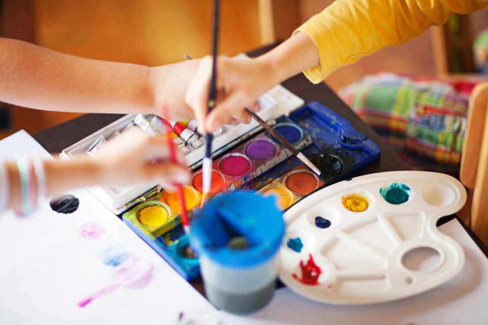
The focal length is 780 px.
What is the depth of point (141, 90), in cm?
76.7
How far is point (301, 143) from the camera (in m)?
0.798
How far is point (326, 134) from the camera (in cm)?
81.5
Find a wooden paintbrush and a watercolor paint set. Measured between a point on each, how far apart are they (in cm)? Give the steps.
Wooden paintbrush: at (174, 162), depth ~ 64.2 cm
Watercolor paint set: at (258, 175), depth ~ 77.6 cm
Gap in the image plane ~ 7.3 cm
Depth gap = 77.6 - 64.2 = 13.4 cm
Total distance = sqrt(gap in the image plane**2 + depth gap**2) = sqrt(7.3**2 + 13.4**2) = 15.3 cm
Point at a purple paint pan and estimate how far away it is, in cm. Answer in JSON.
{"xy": [261, 150], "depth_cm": 79.8}
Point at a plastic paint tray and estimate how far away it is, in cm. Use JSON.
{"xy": [372, 238], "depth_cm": 70.4}
